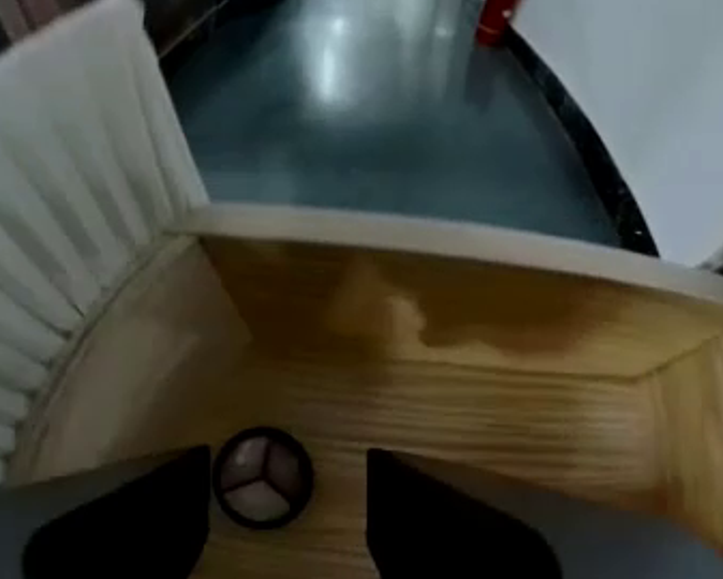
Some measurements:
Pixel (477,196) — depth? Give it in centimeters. 69.6 centimeters
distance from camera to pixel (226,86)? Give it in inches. 35.4 inches
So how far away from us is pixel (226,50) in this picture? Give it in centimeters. 106.1 centimeters
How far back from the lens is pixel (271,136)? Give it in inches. 30.1 inches
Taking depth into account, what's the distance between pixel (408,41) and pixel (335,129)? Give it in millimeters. 764 millimeters
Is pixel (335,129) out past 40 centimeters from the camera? yes
